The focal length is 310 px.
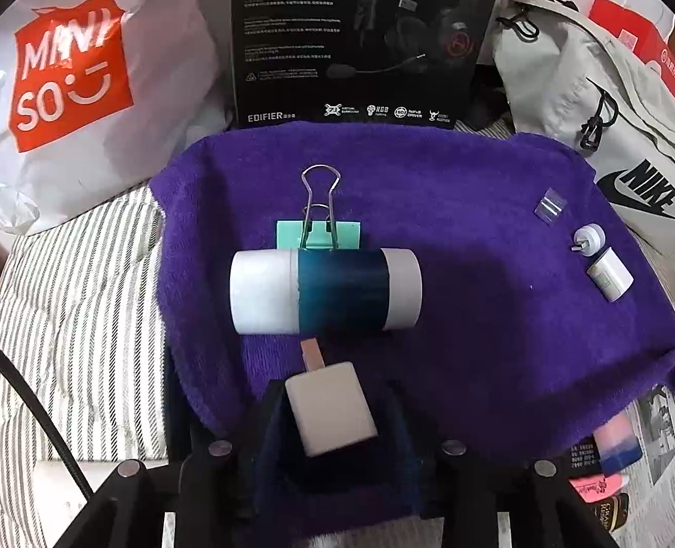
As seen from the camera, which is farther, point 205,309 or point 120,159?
point 120,159

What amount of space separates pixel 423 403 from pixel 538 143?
0.858ft

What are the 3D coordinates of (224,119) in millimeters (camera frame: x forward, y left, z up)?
(230, 95, 133)

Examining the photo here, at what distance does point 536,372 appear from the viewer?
5.36 inches

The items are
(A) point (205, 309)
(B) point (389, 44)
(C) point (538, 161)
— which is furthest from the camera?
(C) point (538, 161)

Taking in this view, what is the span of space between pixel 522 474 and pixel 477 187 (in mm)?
207

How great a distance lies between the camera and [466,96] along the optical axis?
0.251 meters

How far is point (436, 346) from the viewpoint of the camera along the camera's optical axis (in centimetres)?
14.0

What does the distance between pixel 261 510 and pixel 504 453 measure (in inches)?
4.30

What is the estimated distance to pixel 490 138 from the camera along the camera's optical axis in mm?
213

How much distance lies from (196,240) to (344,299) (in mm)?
74

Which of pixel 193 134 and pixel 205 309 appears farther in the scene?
pixel 193 134

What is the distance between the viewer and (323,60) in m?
0.204

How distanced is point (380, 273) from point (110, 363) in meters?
0.141

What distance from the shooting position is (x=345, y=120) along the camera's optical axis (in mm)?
256

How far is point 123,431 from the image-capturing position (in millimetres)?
107

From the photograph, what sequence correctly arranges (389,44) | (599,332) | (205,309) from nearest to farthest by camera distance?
(205,309) → (599,332) → (389,44)

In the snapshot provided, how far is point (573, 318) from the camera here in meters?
0.159

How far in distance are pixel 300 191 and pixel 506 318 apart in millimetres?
144

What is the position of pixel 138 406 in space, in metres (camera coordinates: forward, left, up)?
(0.115, 0.094, -0.059)

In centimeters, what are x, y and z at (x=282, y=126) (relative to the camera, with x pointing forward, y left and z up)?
(18.4, 3.5, 9.6)

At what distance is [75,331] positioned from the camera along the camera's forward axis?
0.431 feet

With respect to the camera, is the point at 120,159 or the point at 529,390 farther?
the point at 120,159
